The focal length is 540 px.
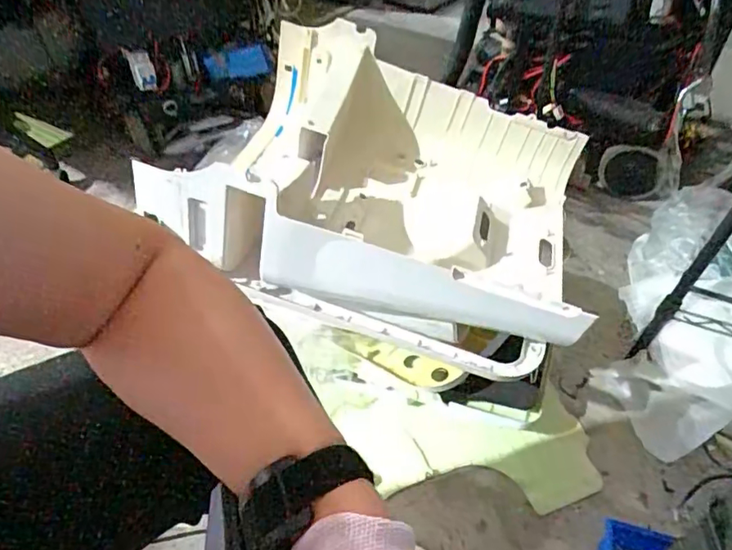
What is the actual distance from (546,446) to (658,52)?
748 mm

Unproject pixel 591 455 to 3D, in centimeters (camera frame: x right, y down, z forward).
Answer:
(35.6, 28.4, 84.2)

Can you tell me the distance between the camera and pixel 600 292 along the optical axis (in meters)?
1.017

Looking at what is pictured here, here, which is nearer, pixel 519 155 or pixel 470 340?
pixel 470 340

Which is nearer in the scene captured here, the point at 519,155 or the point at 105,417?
the point at 105,417

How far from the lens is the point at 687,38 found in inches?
37.56

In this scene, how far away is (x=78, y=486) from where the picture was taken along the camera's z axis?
0.419 metres

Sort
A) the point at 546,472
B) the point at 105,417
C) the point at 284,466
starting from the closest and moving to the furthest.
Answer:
the point at 284,466
the point at 105,417
the point at 546,472

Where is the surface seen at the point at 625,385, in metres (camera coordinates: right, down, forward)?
(0.442, 0.189, 0.910)

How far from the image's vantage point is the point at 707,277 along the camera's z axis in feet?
2.701

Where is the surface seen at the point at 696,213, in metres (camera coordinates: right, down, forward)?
(0.564, -0.105, 0.910)

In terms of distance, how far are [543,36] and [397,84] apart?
13.87 inches

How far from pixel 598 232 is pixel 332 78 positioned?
2.121 feet

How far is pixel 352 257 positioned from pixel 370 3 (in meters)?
1.987

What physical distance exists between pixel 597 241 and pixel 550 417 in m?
0.453

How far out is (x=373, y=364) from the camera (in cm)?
88.3

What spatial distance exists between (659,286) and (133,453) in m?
0.791

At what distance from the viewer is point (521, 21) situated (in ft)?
3.373

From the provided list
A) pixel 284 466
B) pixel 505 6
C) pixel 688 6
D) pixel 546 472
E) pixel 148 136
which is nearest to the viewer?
pixel 284 466

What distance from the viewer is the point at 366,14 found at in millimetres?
1775

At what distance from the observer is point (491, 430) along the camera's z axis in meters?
0.852

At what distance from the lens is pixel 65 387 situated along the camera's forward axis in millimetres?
402

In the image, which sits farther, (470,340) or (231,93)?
(231,93)
